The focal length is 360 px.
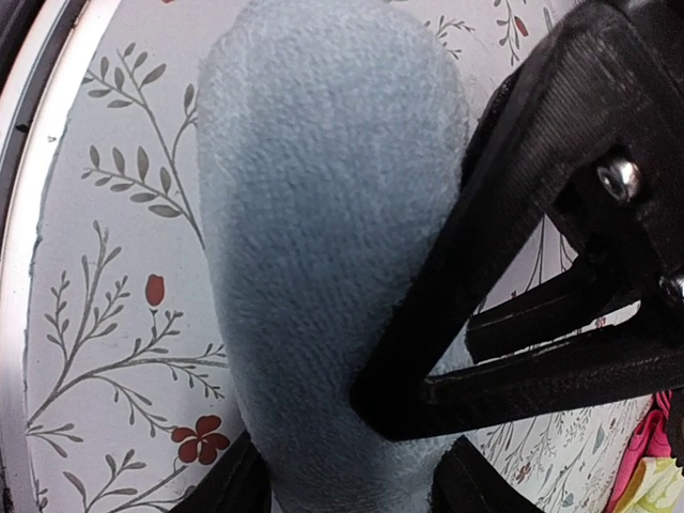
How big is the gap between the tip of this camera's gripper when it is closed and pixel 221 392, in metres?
0.04

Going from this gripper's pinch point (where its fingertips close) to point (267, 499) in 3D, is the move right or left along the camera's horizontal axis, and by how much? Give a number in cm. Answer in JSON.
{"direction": "left", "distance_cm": 2.3}

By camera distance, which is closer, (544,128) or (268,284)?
(544,128)

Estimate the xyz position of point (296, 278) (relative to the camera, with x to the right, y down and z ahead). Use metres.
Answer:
(-0.008, 0.004, 0.060)

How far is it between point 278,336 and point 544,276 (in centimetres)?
14.1

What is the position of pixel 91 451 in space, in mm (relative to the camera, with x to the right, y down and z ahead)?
(-77, 60, 81)

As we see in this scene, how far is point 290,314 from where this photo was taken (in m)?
0.06

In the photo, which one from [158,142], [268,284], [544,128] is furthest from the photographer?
[158,142]

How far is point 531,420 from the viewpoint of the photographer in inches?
6.55

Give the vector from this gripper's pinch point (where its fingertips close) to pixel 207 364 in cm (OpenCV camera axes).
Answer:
(-4.0, -2.1, 0.3)

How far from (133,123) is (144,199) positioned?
0.069ft

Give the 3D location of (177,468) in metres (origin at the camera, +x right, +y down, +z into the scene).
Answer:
(-0.053, 0.068, 0.094)

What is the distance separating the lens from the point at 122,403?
0.282ft

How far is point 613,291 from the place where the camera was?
67 millimetres

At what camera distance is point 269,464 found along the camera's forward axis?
7.7cm

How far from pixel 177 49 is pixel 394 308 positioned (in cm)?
9.0

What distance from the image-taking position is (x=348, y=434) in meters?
0.07

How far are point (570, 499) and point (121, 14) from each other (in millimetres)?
403

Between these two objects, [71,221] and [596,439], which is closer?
[71,221]

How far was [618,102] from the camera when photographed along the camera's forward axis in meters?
0.03

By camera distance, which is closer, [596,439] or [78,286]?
[78,286]

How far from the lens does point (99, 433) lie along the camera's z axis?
8.3 centimetres

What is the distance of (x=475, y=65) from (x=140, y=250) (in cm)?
13.7

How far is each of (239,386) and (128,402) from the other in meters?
0.04

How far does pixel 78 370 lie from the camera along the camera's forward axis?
8.0 cm

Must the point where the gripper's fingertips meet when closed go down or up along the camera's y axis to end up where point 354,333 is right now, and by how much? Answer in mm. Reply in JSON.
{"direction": "up", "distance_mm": 38}

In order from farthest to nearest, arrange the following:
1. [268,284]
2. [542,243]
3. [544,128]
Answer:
[542,243], [268,284], [544,128]
